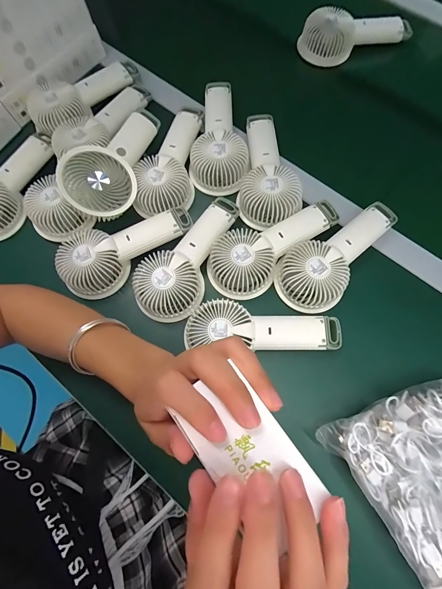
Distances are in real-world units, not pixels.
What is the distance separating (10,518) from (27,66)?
538 mm

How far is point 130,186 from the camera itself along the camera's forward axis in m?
0.378

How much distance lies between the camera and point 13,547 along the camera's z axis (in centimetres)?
19.0

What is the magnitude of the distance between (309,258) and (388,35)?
0.435 meters

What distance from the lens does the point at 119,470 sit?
0.411 metres

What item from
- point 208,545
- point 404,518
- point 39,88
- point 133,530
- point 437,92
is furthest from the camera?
point 437,92

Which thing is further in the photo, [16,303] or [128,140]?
[128,140]

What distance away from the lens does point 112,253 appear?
36.9 centimetres

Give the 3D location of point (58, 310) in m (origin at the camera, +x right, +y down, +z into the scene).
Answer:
(-0.175, 0.018, 0.318)

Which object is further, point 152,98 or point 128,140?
point 152,98

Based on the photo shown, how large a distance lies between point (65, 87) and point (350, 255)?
0.458 m

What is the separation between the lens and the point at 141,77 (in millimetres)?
470

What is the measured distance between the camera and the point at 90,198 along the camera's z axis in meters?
0.365

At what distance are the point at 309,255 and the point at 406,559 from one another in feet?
1.059

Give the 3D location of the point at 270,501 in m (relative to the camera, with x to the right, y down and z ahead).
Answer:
(0.023, 0.094, 0.132)

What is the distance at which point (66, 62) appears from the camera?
1.472 feet

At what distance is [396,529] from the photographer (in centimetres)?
28.5

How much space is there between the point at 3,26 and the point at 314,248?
469 mm

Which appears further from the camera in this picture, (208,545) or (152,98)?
(152,98)

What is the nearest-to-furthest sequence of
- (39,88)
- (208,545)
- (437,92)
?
(208,545) → (39,88) → (437,92)

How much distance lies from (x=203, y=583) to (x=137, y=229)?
0.349m

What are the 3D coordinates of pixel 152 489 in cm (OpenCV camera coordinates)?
(-10.3, 29.6, 44.2)

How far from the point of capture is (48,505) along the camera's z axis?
0.762 feet
